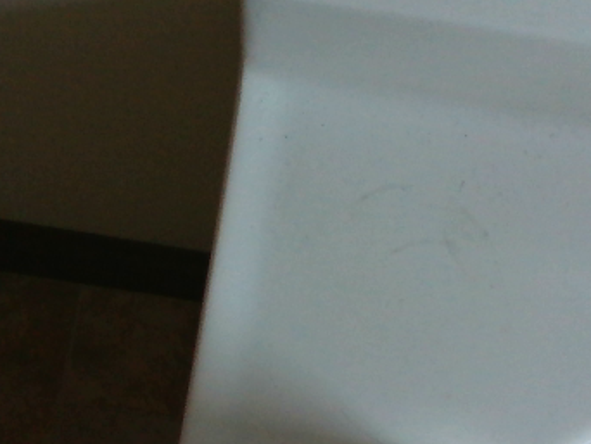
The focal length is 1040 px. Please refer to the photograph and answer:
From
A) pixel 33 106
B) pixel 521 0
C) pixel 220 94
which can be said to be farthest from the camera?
pixel 33 106

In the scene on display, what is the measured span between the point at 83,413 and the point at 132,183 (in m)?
0.446

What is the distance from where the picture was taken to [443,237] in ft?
1.136

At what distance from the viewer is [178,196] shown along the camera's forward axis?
747 millimetres

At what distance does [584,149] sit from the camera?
351 mm

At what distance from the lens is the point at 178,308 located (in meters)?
1.113

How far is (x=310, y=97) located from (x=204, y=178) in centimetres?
32.8

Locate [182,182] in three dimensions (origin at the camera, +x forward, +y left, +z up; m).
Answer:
(0.697, 0.075, 0.026)

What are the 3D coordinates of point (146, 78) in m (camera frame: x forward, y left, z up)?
(0.471, 0.067, 0.064)

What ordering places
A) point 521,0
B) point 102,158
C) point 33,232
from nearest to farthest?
1. point 521,0
2. point 102,158
3. point 33,232

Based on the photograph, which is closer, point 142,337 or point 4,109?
point 4,109

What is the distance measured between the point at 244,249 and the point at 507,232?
8.7cm

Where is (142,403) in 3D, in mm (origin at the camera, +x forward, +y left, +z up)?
(1097, 162, -192)

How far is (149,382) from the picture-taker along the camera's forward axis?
1101 mm

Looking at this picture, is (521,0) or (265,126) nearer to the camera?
(521,0)

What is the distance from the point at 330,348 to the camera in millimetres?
341

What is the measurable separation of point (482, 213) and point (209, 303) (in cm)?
9.5

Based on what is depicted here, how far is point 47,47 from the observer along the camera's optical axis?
0.452m

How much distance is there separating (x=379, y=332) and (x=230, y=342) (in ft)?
0.160

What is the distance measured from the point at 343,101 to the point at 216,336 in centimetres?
8.9

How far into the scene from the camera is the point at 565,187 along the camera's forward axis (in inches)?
13.74

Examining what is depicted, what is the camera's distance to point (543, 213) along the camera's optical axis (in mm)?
348

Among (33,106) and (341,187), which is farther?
(33,106)
